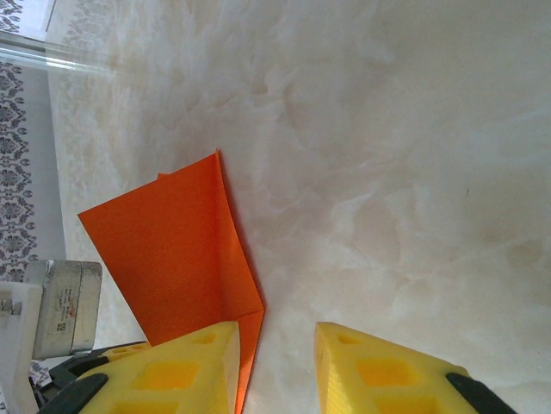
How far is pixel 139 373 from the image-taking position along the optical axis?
0.07 meters

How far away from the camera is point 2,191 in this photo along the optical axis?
0.60 m

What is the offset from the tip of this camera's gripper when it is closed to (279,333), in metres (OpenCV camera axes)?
(0.001, 0.030, 0.087)

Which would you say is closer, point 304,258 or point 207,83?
point 304,258

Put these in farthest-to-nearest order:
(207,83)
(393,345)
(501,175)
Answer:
1. (207,83)
2. (501,175)
3. (393,345)

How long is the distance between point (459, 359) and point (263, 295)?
4.02 inches

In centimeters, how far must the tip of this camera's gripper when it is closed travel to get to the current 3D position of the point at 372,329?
6.0

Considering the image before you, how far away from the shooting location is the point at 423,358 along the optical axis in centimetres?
6.9

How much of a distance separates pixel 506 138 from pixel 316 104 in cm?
7.7

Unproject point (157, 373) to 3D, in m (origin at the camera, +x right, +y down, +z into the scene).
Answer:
(-0.025, 0.034, 0.070)

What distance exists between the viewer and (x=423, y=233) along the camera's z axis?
11.9 cm

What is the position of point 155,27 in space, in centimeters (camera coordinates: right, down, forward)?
(-9.7, -14.7, 27.0)

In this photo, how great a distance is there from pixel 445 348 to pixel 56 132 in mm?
674

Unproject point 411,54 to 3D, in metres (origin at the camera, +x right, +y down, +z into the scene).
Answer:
(0.048, -0.055, 0.118)

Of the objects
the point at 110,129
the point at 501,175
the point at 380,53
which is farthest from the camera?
the point at 110,129

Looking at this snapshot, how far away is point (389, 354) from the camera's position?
71 mm

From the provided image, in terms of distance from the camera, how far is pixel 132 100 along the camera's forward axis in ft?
1.04

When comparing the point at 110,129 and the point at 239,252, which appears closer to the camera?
the point at 239,252

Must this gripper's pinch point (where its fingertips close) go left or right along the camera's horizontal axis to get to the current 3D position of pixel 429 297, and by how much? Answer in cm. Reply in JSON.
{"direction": "right", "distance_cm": 5.4}

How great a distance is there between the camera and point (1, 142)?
1.993ft

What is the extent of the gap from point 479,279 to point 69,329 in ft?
0.57

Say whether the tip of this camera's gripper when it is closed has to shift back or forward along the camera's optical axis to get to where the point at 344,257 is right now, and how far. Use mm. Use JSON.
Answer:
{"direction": "forward", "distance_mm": 52}

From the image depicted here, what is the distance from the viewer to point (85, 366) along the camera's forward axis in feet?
0.62

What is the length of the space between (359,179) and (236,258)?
0.314 feet

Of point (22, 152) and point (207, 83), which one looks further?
point (22, 152)

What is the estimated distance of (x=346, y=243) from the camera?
144 mm

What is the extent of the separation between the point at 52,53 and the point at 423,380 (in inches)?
28.21
